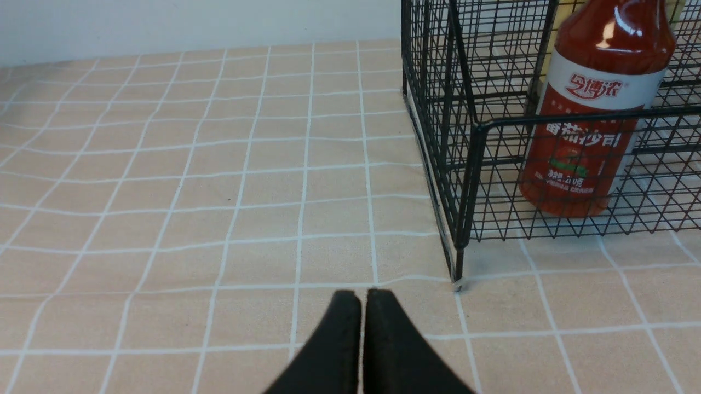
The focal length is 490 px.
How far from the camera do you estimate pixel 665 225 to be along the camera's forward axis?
32.2cm

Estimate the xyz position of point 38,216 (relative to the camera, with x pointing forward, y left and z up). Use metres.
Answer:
(0.357, 0.225, -0.010)

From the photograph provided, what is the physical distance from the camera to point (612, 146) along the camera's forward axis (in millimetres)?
243

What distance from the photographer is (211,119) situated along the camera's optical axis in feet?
1.47

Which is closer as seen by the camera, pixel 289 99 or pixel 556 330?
pixel 556 330

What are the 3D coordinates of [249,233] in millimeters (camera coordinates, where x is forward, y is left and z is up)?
(334, 70, -20)

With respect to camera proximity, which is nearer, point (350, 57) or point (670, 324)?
point (670, 324)

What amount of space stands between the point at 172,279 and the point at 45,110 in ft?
0.92

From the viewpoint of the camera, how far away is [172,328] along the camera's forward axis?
0.919 feet

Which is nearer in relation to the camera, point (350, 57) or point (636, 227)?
point (636, 227)

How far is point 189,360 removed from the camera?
26.5cm

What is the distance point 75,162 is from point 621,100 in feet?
1.30

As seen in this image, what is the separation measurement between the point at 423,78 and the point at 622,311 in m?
0.20

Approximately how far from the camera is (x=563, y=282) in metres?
0.29

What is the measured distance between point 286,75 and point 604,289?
357 millimetres

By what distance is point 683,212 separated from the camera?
33.1cm

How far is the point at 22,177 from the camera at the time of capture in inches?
15.47

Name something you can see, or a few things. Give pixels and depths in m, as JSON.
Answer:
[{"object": "red bottle", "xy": [591, 110], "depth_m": 0.233}]
